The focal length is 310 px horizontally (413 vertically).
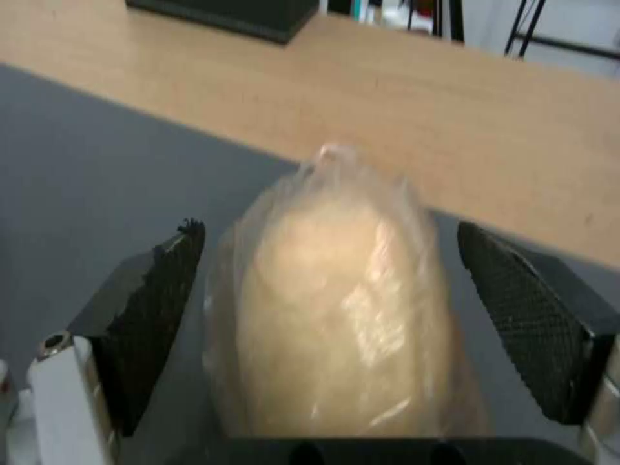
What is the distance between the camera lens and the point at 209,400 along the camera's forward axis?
10.6cm

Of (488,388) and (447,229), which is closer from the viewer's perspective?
(488,388)

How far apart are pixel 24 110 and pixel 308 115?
17.8cm

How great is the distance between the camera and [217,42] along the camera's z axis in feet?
0.903

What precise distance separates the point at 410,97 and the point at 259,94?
0.377 feet

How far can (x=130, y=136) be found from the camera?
0.183 metres

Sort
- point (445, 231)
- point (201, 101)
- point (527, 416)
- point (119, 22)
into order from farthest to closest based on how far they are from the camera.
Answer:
point (119, 22)
point (201, 101)
point (445, 231)
point (527, 416)

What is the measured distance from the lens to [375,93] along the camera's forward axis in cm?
24.0

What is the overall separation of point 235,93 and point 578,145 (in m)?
0.244

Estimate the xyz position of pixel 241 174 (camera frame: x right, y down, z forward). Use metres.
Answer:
(-0.038, -0.024, 0.172)

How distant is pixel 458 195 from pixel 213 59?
20.4 centimetres

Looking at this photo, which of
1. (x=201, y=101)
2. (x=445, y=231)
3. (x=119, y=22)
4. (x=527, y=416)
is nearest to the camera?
(x=527, y=416)

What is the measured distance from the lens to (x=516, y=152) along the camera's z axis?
20.4 centimetres

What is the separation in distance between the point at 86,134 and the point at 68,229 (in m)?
0.063

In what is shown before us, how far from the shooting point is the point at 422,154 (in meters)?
0.196

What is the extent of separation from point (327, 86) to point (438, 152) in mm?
92

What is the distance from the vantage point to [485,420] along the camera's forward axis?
107mm

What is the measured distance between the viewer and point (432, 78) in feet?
0.867

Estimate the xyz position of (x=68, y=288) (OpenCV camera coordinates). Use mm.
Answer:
(-98, 17, 125)

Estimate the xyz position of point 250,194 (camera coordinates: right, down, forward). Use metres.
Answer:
(-0.032, -0.015, 0.163)

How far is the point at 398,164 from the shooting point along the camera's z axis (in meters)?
0.188

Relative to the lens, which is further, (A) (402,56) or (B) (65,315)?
(A) (402,56)

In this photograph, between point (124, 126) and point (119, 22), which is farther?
point (119, 22)
